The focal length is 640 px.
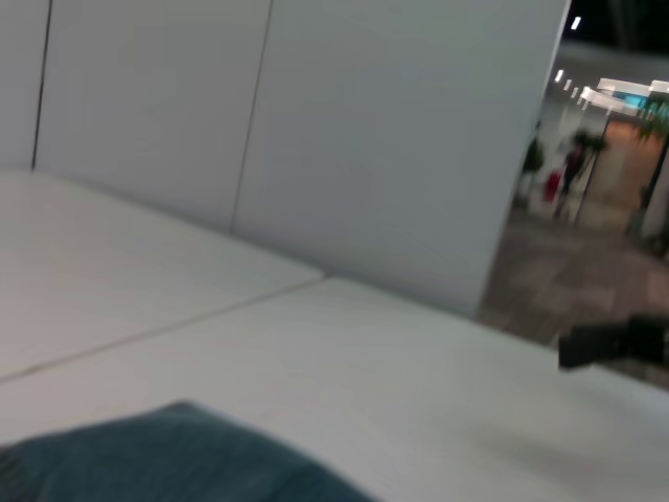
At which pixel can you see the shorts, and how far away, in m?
(178,455), 0.380 m

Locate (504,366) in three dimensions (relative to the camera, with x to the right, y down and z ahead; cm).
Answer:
(19.3, 12.3, 70.1)

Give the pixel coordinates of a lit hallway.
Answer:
(596, 209)

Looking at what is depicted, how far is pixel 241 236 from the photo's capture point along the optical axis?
37.55 inches

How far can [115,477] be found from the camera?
348 mm

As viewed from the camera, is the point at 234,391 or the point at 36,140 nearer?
the point at 234,391

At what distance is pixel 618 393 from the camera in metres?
0.697

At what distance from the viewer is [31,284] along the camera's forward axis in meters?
0.634

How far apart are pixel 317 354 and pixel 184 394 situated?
172mm

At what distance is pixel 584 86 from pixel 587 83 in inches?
1.25

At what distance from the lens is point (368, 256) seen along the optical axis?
87.7 centimetres

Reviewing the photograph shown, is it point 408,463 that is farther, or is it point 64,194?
point 64,194

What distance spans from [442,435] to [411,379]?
0.106m

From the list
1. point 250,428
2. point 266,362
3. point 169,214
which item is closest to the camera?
point 250,428

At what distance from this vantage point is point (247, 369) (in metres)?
0.547

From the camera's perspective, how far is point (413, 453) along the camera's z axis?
46.3 centimetres

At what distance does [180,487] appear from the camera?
35.1 centimetres

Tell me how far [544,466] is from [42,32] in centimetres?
96.2

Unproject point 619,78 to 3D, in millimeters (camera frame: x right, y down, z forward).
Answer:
(2244, -1351, 4952)
